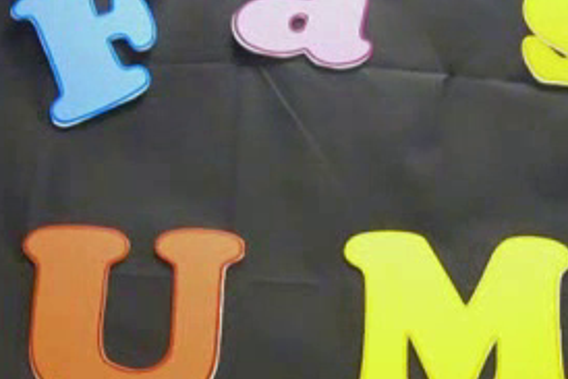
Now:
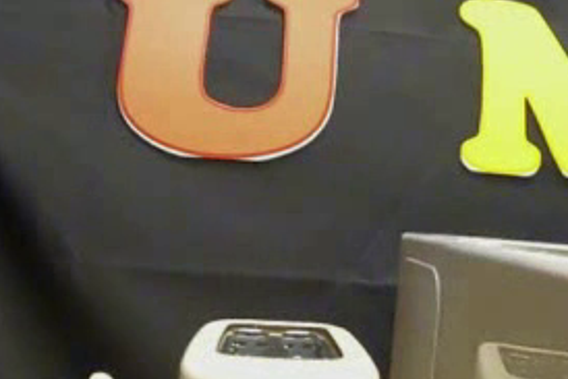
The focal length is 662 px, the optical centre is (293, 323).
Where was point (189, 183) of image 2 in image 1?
out of view
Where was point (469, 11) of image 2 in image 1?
[354, 249]
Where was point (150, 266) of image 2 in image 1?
out of view
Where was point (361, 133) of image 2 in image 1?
out of view
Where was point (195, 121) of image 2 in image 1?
out of view
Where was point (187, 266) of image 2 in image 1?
out of view
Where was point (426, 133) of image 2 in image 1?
out of view
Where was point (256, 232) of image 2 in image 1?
out of view
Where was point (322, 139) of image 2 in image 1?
out of view
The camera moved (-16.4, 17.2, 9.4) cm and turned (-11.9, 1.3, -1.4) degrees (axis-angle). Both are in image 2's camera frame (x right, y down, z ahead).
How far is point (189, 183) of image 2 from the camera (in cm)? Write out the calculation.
In image 1: out of view, so can't triangulate
Depth by eye ≈ 75.8 cm
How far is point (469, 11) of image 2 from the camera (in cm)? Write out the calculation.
In image 1: (354, 249)
Lens distortion: too large to triangulate
Depth by eye ≈ 76.6 cm
